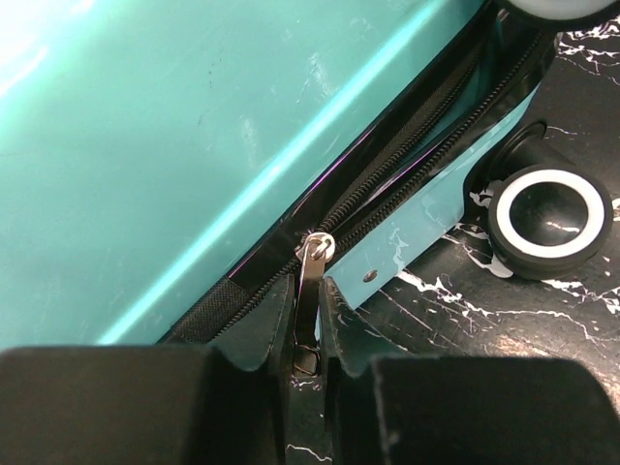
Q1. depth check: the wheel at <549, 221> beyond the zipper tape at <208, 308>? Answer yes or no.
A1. yes

